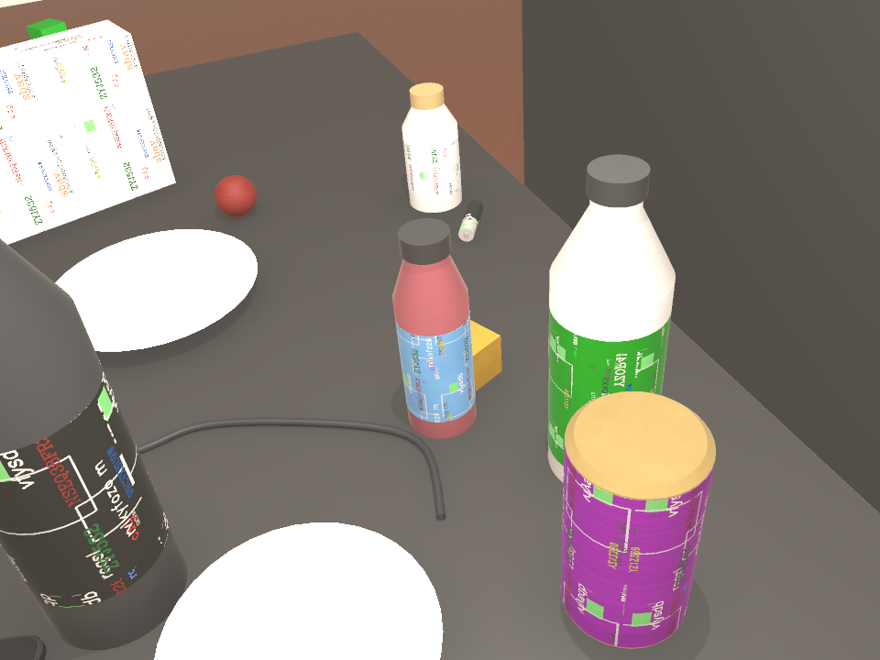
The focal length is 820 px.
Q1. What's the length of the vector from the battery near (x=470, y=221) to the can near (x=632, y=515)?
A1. approx. 42 centimetres

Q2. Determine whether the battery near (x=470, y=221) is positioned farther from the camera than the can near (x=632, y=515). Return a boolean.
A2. true

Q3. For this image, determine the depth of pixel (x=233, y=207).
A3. approx. 78 centimetres

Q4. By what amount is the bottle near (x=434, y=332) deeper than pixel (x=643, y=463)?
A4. approx. 14 centimetres

